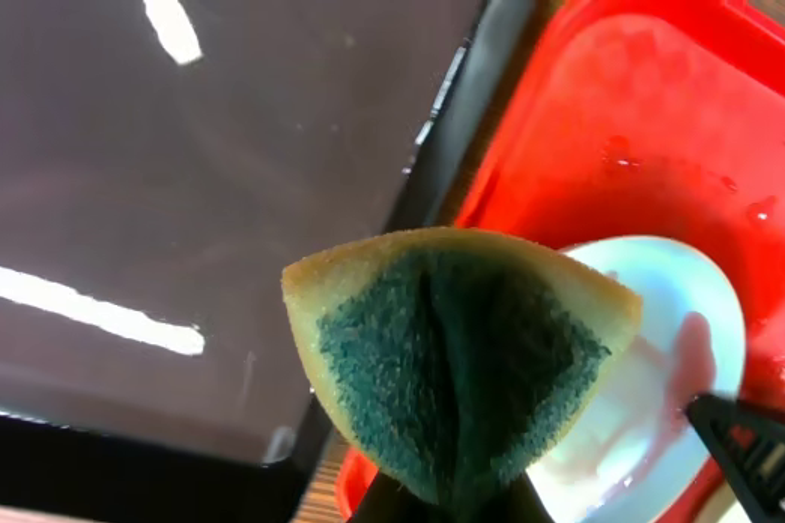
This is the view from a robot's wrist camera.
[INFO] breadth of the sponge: 46 millimeters.
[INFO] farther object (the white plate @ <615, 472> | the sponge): The white plate.
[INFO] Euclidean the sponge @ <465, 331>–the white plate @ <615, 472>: 249 millimeters.
